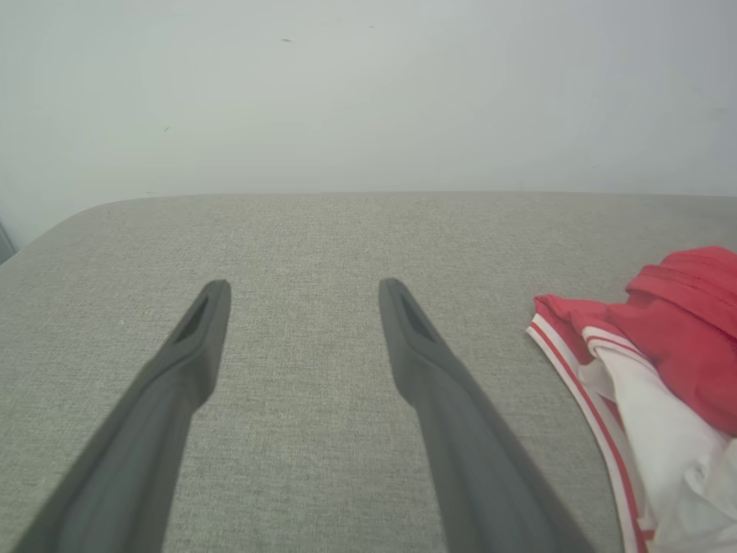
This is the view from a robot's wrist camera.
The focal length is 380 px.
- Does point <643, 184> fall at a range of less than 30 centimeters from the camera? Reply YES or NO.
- NO
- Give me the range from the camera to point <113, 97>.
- 53.5 centimeters
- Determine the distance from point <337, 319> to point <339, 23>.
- 44.7 centimeters
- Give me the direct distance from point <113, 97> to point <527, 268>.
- 63.9 centimeters
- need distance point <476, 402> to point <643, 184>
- 74.7 centimeters
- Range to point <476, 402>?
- 7.0 centimeters
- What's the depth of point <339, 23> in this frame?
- 49.8 centimeters
